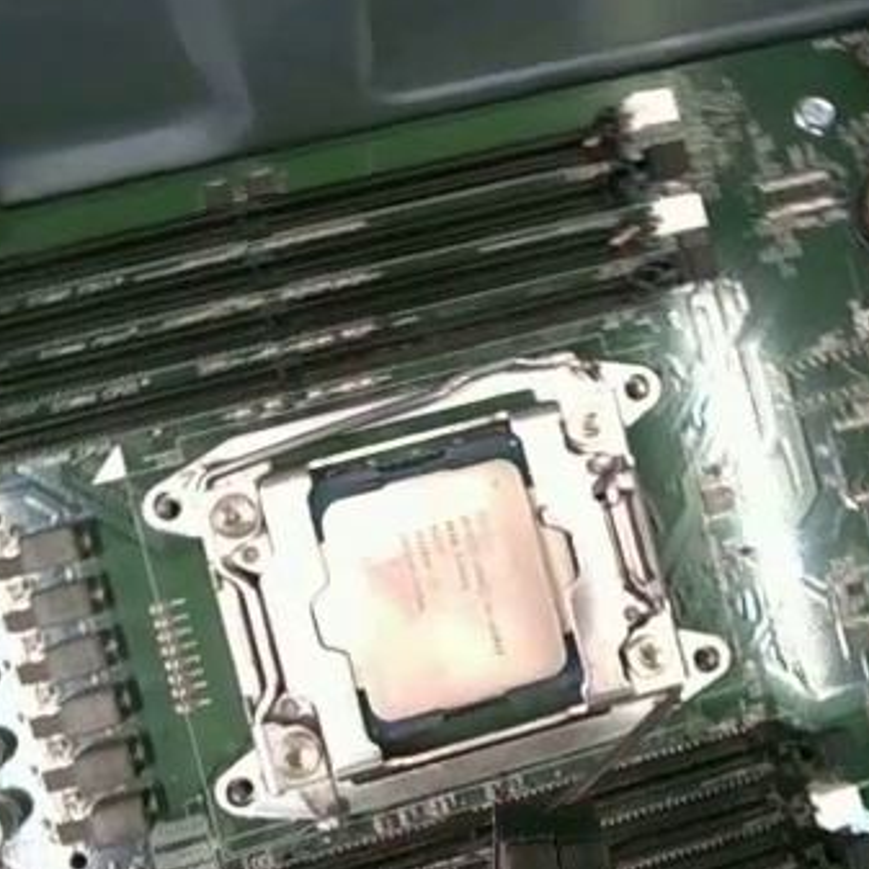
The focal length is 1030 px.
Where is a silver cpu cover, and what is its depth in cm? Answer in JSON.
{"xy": [434, 560], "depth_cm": 19.2}
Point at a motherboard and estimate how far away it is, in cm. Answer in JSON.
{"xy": [171, 542], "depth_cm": 19.5}
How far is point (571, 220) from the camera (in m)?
0.203
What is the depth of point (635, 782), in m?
0.199
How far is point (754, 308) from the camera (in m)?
0.210
